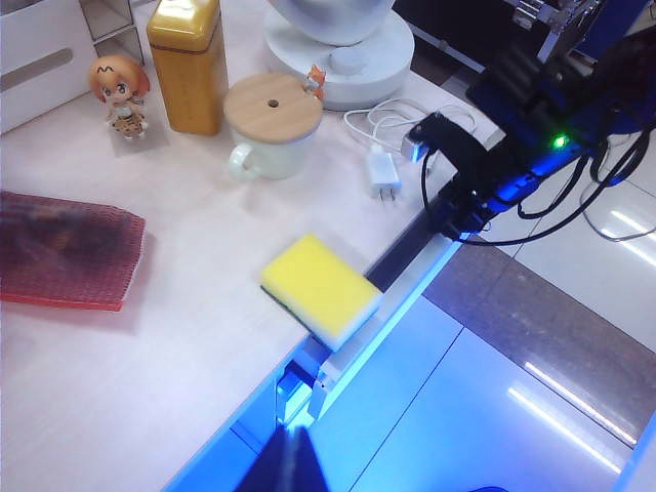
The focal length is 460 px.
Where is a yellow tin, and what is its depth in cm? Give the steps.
Position in the image: (188, 64)
Opposite edges: (155, 70), (225, 65)
Apparent size = √((225 − 155)² + (70 − 65)²) = 70 px
Real size ≈ 7.9 cm
Depth = focal length × real size ÷ apparent size = 460 × 7.9 ÷ 70 = 51.9 cm
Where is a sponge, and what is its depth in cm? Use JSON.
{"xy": [321, 289], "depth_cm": 44.3}
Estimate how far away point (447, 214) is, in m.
0.504
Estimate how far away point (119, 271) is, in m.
0.434
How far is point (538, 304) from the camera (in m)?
1.397
